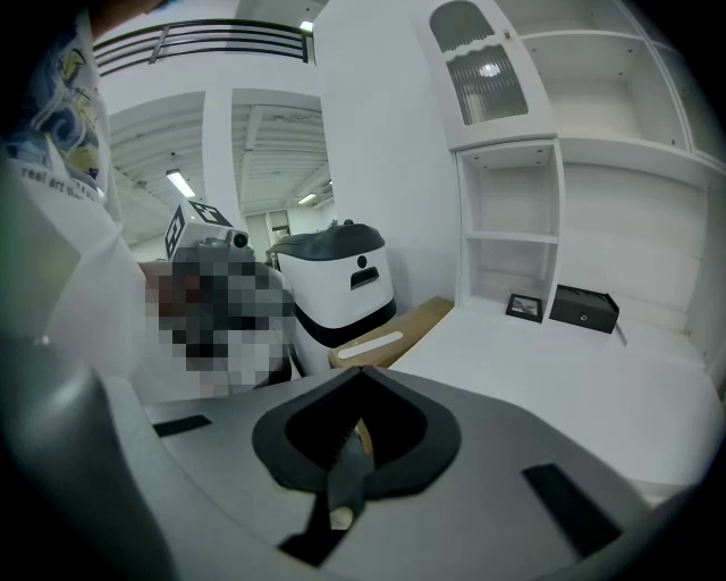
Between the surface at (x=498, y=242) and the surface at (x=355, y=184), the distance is 89.5cm.
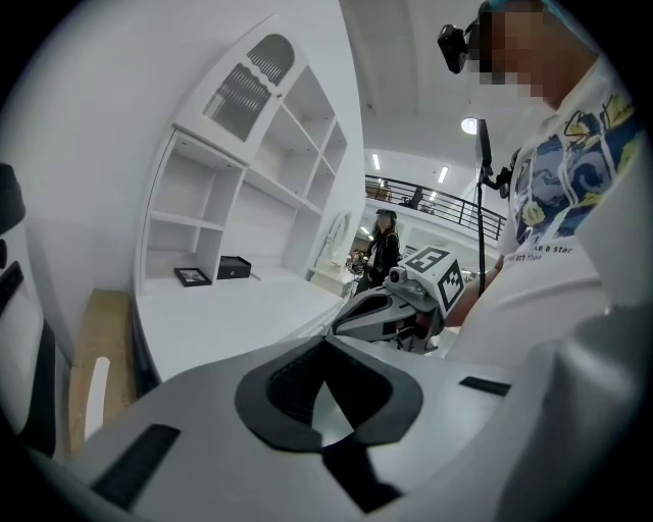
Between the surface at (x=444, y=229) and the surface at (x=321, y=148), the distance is 397.7cm.
